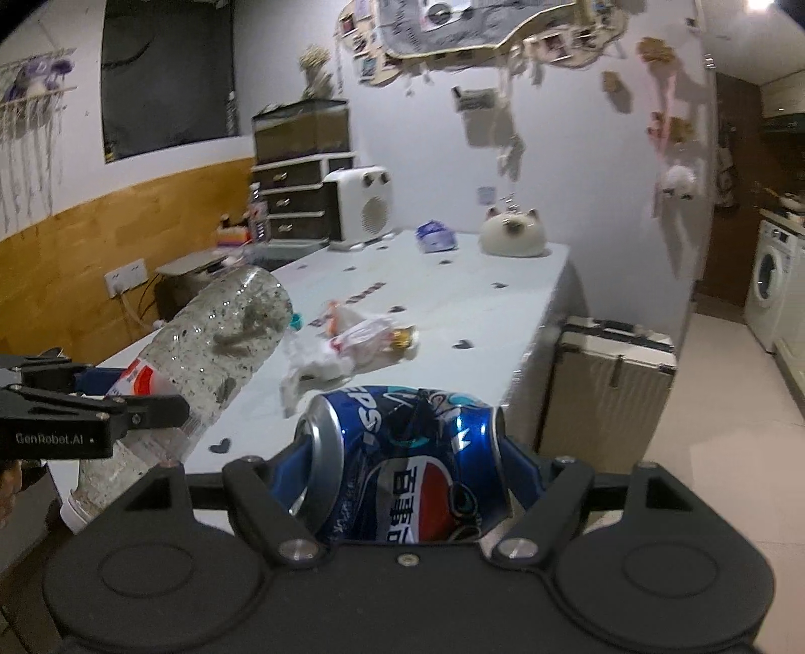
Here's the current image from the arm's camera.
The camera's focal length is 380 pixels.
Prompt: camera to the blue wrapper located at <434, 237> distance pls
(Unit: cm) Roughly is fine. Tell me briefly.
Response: I'd estimate 95 cm.

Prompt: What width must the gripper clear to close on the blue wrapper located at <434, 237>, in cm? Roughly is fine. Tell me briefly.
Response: I'd put it at 10 cm.

